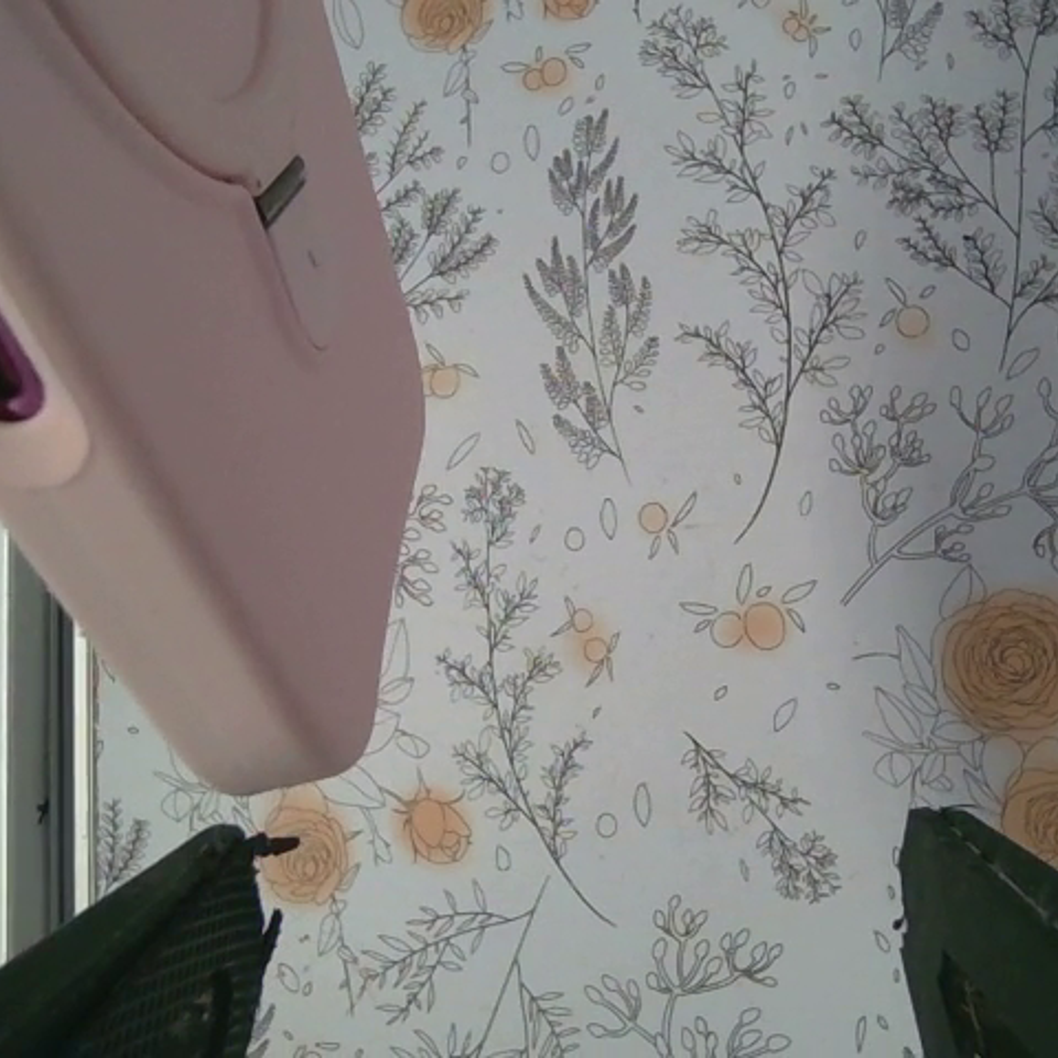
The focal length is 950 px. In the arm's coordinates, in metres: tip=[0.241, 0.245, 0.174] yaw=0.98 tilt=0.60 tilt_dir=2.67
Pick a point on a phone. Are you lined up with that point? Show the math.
Phone: at (65, 170)
Going straight down, the gripper lands at: (651, 751)
Offset right in the image ≈ -0.025 m
Offset up in the image ≈ 0.050 m
Image right, in the arm's axes = (cos(yaw), sin(yaw)) = (cos(0.98), sin(0.98)) = (0.557, 0.830)
Image up, in the arm's axes = (-sin(yaw), cos(yaw)) = (-0.830, 0.557)
Move = offset right × image right + offset up × image up = -0.025 × (0.557, 0.830) + 0.050 × (-0.830, 0.557) = (-0.055, 0.007) m
Goal = tip + move = (0.241, 0.245) + (-0.055, 0.007) = (0.186, 0.252) m
Length of the move = √((-0.055)² + 0.007²) = 0.055 m
Lined up (within 0.02 m)? 0.055 ≥ 0.02, so no
